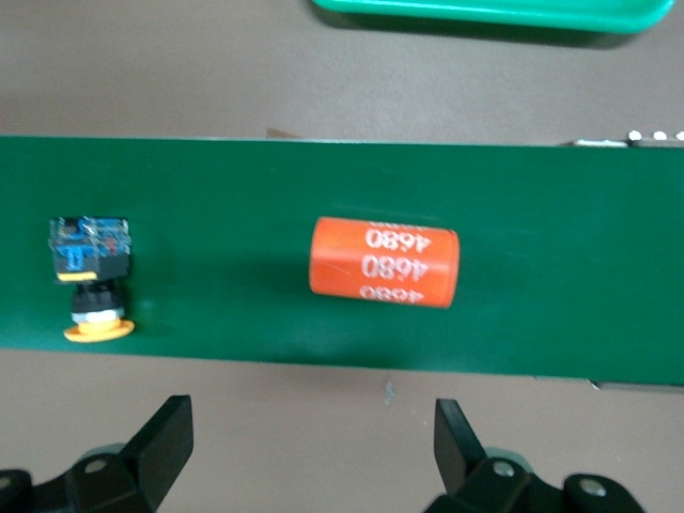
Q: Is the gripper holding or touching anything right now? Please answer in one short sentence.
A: No, the gripper is open and isn't holding or touching anything.
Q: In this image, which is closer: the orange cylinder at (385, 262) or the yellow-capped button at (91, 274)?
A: orange cylinder
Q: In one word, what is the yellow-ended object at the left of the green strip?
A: Button
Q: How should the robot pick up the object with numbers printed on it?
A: Grip gently across its curved sides.
